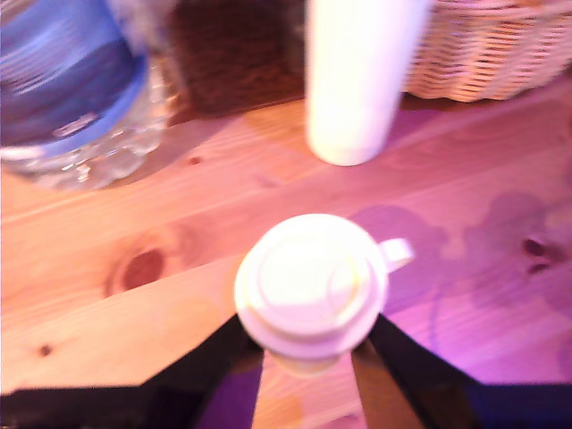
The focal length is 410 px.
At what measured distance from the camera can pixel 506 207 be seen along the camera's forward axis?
1.090 ft

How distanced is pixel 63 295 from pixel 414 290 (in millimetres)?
276

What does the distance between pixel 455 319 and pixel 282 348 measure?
0.256 metres

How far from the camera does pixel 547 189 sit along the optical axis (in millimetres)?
336

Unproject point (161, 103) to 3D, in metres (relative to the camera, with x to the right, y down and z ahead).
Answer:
(-0.109, -0.099, 0.361)

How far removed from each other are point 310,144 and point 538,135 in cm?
19.8

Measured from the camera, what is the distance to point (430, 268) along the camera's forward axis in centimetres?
31.7

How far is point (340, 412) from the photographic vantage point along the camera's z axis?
28.4 centimetres

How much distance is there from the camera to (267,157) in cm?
36.1

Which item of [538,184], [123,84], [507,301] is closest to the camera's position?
[123,84]

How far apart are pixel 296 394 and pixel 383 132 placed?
0.689ft

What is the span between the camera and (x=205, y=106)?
1.179 feet

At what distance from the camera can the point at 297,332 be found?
85 mm

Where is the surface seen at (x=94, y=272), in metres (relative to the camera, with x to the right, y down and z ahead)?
(-0.154, 0.047, 0.331)

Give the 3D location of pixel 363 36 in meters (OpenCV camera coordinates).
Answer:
(0.042, -0.096, 0.219)

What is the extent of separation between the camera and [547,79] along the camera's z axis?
34.2cm

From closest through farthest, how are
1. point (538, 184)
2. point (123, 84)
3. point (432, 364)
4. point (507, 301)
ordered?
point (432, 364) < point (123, 84) < point (507, 301) < point (538, 184)

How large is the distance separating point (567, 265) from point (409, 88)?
18.7cm

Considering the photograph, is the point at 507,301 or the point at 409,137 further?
the point at 409,137

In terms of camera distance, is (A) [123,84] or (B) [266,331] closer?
(B) [266,331]

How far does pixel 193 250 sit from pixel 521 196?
27.3cm

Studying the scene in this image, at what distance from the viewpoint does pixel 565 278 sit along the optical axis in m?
0.309

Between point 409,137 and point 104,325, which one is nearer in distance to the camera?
point 104,325
